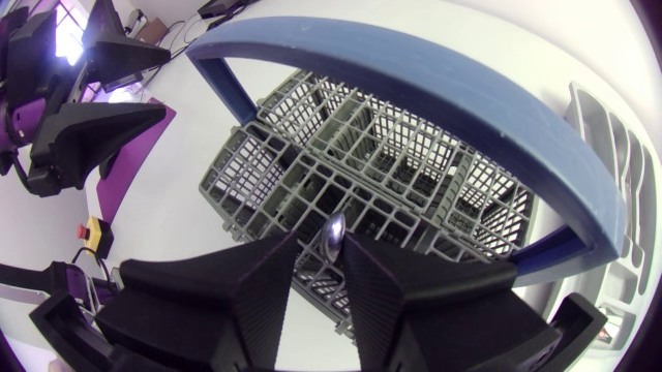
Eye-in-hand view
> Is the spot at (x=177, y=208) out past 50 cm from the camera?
No
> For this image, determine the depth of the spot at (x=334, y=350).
Roughly 19 cm
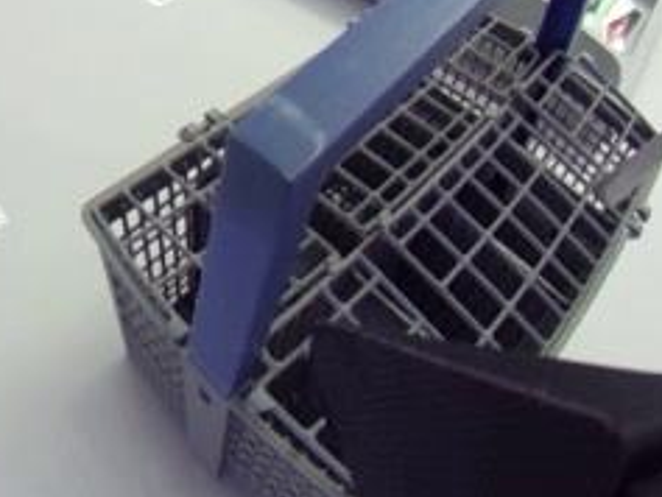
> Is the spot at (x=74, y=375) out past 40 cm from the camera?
No
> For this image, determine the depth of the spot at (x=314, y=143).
Roughly 11 cm
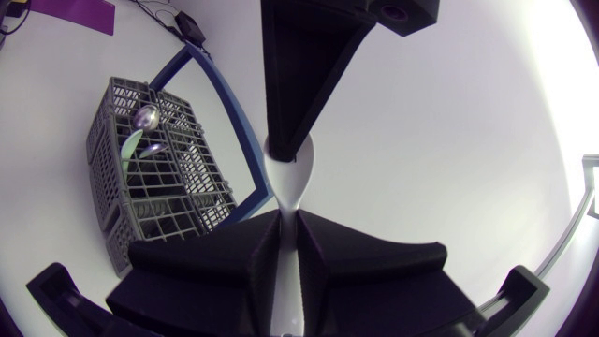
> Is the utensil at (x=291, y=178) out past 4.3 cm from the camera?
Yes
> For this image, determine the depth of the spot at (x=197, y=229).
Roughly 18 cm
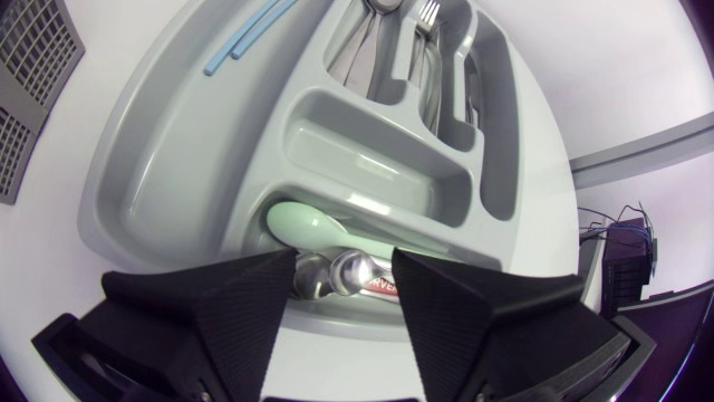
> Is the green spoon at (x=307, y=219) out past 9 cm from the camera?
Yes
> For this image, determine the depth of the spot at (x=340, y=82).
Roughly 18 cm
